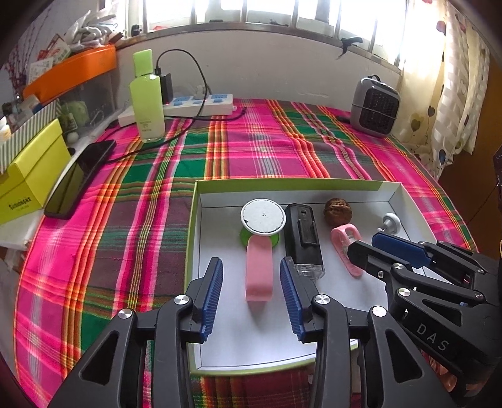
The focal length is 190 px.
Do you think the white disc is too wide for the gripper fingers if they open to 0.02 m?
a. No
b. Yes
b.
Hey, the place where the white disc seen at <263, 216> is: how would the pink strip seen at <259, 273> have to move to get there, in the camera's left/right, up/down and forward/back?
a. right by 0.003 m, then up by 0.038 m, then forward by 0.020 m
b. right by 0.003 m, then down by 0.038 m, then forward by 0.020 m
a.
